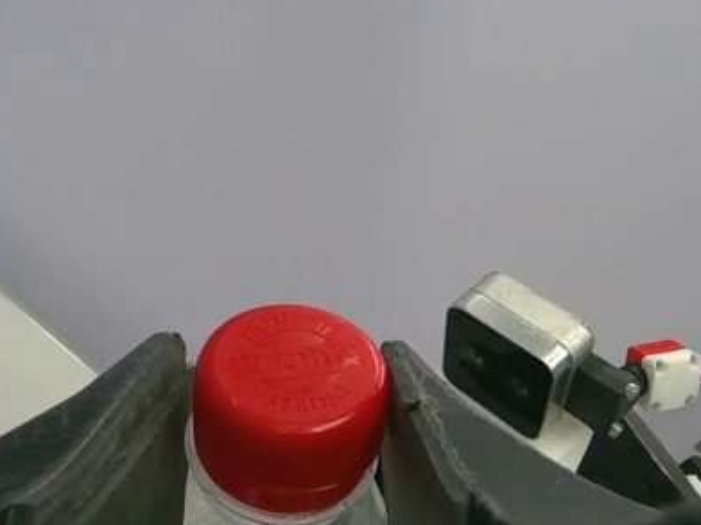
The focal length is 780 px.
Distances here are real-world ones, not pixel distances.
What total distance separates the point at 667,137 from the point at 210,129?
0.412 m

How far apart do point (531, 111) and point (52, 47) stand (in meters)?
0.442

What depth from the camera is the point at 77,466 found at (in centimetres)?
8.2

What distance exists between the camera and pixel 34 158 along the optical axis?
0.746 m

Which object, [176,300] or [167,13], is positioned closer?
[167,13]

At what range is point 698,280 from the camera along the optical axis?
2.445ft

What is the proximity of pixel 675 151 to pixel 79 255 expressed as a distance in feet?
1.890

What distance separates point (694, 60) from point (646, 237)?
162 millimetres

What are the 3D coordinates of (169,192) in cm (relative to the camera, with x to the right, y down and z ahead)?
(-17.6, -6.8, 74.5)

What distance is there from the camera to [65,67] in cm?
71.2

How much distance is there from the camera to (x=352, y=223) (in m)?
0.739

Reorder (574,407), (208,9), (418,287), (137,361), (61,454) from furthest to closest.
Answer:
(418,287) > (208,9) > (574,407) > (137,361) > (61,454)

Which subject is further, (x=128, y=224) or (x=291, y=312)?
(x=128, y=224)

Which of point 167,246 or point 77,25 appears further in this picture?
point 167,246

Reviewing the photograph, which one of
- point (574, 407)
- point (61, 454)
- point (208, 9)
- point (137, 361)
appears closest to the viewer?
point (61, 454)

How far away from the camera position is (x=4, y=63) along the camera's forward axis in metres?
0.717

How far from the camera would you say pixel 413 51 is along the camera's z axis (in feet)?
2.233

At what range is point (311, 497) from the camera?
0.120 meters

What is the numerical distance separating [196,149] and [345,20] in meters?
0.182

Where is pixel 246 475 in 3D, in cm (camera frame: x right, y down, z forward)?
(-1.6, 3.2, 11.7)

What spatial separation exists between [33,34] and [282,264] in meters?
0.317

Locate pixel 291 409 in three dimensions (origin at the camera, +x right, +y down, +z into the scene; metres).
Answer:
(-0.009, 0.022, 0.115)

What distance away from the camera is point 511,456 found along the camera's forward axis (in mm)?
90
